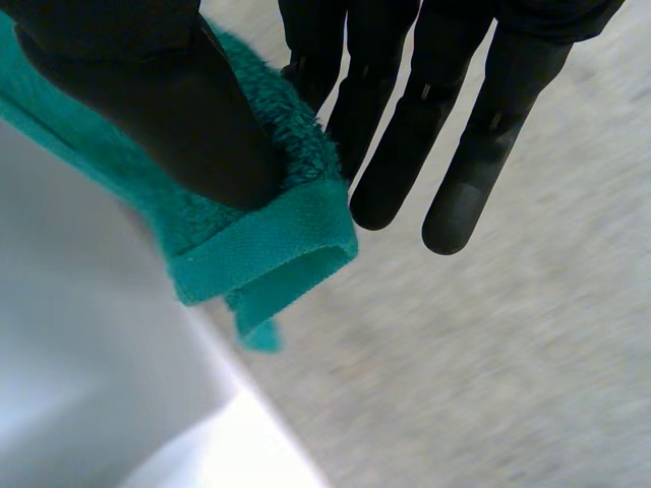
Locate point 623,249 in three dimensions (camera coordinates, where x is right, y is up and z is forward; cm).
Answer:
(34.6, -1.0, 45.6)

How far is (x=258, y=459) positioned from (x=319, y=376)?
12.5 cm

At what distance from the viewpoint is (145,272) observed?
0.510m

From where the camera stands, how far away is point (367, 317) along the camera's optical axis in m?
0.514

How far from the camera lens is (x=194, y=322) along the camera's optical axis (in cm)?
52.5

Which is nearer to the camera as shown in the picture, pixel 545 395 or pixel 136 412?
pixel 136 412

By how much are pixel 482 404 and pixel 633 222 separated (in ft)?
0.902

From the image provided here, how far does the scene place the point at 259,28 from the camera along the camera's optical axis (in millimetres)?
541

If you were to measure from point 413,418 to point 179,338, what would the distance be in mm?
306

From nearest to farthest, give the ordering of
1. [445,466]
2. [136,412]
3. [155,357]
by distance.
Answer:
[136,412]
[155,357]
[445,466]

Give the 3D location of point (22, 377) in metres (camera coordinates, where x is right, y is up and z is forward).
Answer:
(-0.218, -0.100, 0.289)

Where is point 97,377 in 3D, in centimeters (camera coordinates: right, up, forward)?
(-19.2, -11.7, 33.9)

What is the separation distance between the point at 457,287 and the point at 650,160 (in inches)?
10.11

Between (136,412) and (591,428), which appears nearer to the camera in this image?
(136,412)

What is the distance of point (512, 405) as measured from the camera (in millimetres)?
482

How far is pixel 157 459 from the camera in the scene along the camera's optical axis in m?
0.331

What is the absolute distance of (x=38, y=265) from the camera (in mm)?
376

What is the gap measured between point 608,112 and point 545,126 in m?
0.068

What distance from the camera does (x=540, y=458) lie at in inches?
18.77

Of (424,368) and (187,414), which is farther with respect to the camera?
(424,368)

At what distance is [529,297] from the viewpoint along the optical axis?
476 millimetres

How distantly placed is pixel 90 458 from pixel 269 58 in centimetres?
48.4

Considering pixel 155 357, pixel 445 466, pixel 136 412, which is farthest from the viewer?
pixel 445 466
